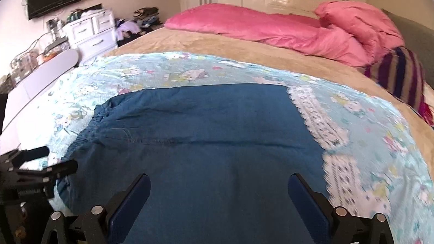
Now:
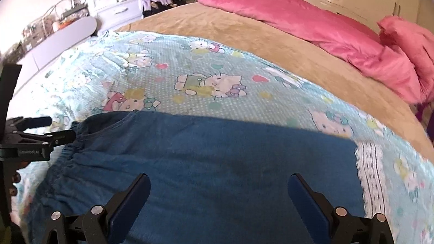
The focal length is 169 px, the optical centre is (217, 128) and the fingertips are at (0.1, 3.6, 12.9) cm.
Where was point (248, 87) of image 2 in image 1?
[209, 72]
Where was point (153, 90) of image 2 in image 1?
[149, 83]
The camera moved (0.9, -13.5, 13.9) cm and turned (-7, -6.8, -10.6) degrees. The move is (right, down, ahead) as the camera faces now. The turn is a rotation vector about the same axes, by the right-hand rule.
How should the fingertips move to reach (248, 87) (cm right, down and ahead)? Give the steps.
Same point in image 1: (209, 72)
Lens distortion: too large to triangulate
Estimated depth ≈ 29.8 cm
Right of the camera ≈ 5.7 cm
Down from the camera ≈ -7.5 cm
Offset = (right, down, depth) - fingertips = (5.7, -7.5, 29.8) - (0.1, 3.6, 12.9) = (5.6, -11.1, 16.9) cm
Between the fingers? no
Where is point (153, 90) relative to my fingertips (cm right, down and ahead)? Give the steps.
Same point in image 1: (149, 83)
Lens distortion: too large to triangulate
Estimated depth ≈ 28.7 cm
Right of the camera ≈ -11.8 cm
Down from the camera ≈ -7.1 cm
Offset = (right, down, depth) - fingertips = (-11.8, -7.1, 28.7) - (0.1, 3.6, 12.9) = (-11.9, -10.7, 15.8) cm
Between the fingers? no
